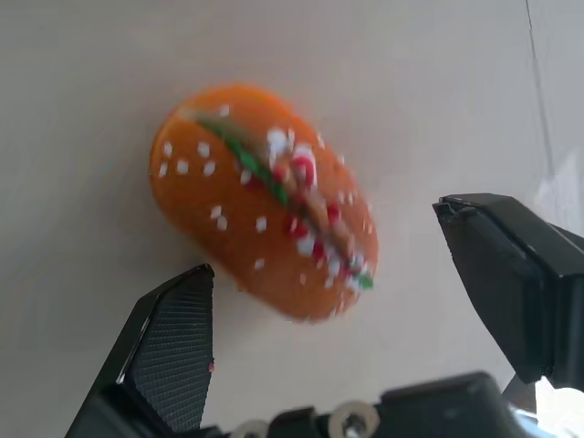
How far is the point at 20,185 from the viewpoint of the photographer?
3.63 inches

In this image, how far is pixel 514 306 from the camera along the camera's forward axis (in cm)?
6.5

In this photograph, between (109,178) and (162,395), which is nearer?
(162,395)

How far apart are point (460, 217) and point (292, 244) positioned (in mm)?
39

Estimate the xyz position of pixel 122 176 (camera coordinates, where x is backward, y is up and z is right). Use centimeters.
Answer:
(-10.3, 1.2, -4.7)

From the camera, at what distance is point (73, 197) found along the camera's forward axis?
0.098m

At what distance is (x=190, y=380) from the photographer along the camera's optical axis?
0.082 metres

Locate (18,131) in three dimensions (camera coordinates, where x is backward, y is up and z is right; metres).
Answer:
(-0.090, 0.022, -0.068)

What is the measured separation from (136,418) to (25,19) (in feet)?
0.307

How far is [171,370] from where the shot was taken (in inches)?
2.96

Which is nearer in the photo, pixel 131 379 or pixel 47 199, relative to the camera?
pixel 131 379

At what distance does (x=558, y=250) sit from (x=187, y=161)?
7.6 cm

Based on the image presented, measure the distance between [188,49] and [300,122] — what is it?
0.041 meters

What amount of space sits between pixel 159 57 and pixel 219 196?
0.155 feet

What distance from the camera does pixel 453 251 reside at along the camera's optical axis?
9.2cm

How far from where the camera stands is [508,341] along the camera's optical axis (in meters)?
0.071

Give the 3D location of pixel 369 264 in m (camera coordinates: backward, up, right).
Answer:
(-0.106, -0.014, 0.024)

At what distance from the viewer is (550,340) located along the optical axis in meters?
0.063

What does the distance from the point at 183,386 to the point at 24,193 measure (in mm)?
65

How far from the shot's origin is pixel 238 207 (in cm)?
8.6

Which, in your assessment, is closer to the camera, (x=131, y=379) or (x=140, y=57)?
(x=131, y=379)
